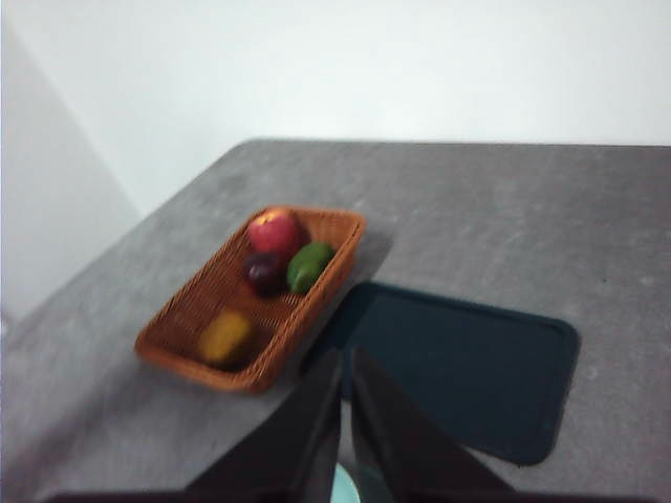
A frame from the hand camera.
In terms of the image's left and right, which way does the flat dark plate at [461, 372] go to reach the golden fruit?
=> left
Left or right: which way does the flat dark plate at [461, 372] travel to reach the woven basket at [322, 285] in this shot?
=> left
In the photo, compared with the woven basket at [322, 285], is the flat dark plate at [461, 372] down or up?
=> down
